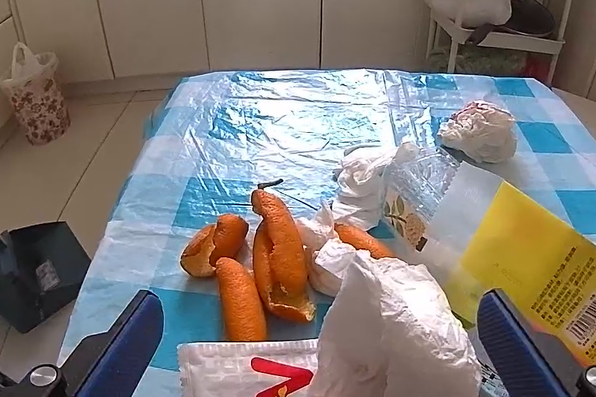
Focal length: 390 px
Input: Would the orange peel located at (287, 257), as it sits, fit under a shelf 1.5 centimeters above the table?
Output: no
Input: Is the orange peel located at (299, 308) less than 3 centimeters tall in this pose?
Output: yes
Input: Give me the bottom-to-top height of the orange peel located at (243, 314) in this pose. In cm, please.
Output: I'd say 2.0 centimeters.
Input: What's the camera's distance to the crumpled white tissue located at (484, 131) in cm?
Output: Roughly 33.7 centimeters from the viewpoint.
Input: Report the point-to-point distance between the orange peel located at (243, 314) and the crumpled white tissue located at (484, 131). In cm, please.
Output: It's about 26.3 centimeters.
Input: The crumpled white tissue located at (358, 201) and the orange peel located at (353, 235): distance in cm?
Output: It's about 5.3 centimeters.
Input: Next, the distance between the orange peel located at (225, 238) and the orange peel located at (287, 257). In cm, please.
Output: Approximately 4.7 centimeters.
